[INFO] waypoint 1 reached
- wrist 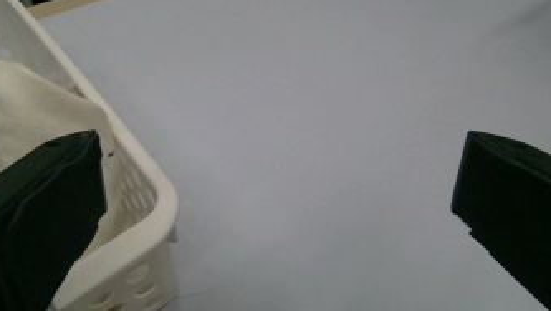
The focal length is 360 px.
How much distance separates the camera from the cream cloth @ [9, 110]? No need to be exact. Around 5 inches.
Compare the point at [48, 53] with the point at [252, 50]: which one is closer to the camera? The point at [48, 53].
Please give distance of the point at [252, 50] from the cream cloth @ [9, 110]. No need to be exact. Around 9 inches.
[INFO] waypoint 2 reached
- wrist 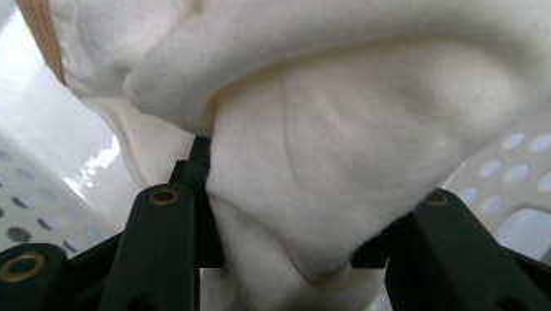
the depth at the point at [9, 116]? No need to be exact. Around 7 inches.
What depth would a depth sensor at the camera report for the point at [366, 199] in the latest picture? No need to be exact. Around 3 inches.
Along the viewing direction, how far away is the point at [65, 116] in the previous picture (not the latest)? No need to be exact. Around 5 inches.
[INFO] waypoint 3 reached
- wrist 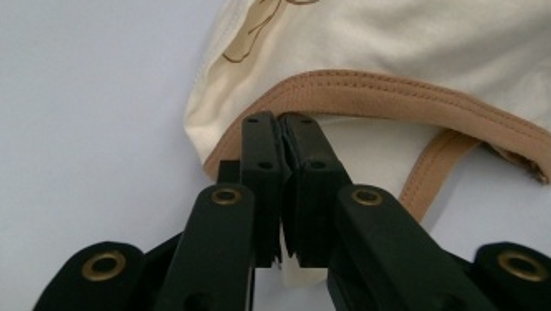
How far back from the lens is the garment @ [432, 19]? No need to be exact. Around 5 inches.
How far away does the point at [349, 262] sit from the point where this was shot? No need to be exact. Around 3 inches.
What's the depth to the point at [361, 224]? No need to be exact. Around 3 inches.
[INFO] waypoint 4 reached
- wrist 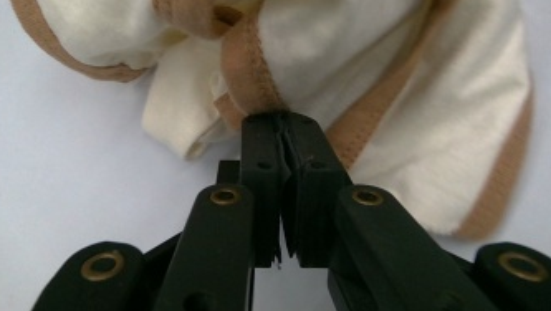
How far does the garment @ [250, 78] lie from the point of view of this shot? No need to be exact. Around 4 inches.
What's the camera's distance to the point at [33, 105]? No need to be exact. Around 6 inches.
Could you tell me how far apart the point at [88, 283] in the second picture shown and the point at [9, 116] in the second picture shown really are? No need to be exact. Around 6 inches.
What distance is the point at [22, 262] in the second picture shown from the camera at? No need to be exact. Around 2 inches.
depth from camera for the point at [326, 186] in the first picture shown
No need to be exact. Around 9 inches.
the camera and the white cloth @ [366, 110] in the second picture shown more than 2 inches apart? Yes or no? Yes.
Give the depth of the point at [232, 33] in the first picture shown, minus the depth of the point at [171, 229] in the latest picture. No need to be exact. 9 inches.
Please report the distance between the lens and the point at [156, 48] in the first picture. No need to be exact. Around 13 inches.
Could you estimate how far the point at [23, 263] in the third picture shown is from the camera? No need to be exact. Around 5 inches.
